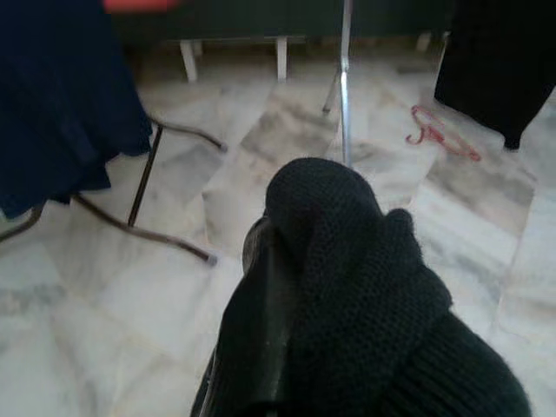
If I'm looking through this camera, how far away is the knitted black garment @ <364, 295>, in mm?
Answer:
59 mm.
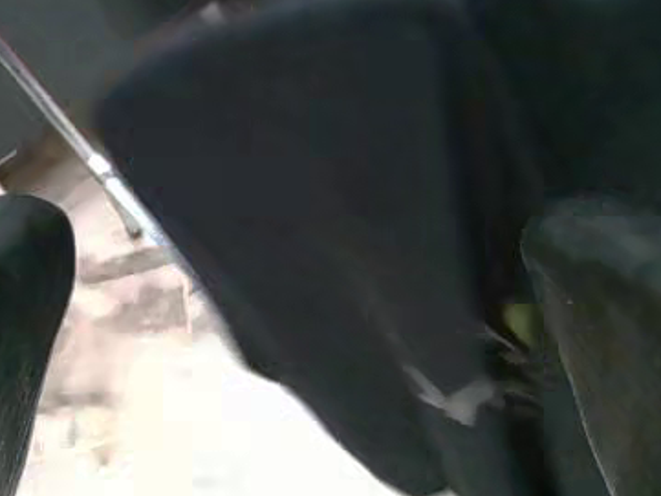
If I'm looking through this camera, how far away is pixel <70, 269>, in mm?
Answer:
101 mm.
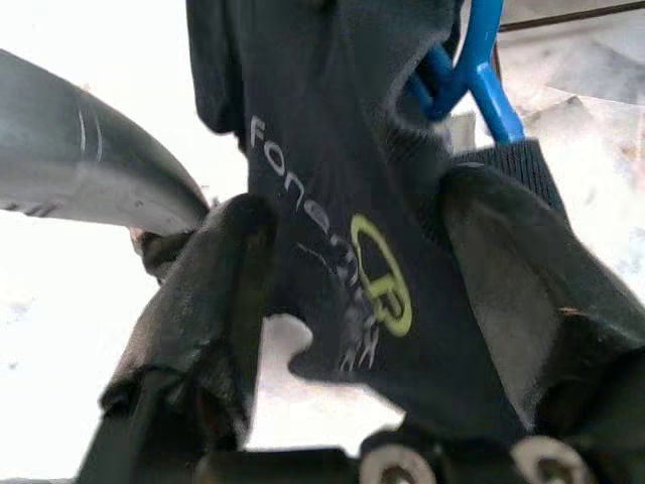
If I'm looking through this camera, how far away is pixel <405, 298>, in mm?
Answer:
132 mm.
